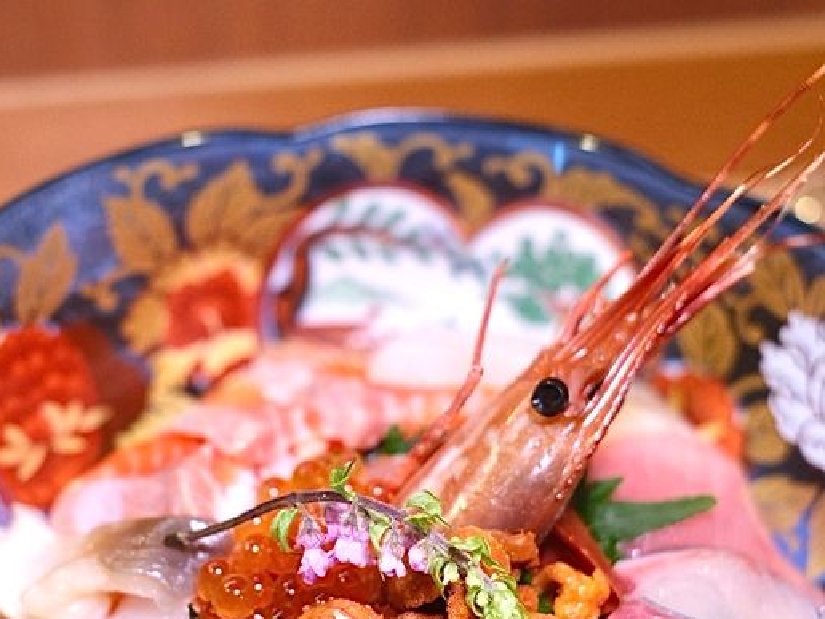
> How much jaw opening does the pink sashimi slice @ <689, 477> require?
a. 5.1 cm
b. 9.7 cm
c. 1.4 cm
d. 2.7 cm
d
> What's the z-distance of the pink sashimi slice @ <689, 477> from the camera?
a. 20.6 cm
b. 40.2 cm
b
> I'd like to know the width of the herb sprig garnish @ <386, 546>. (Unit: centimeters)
1.3 cm
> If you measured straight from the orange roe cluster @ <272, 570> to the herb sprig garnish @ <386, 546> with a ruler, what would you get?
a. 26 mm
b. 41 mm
a
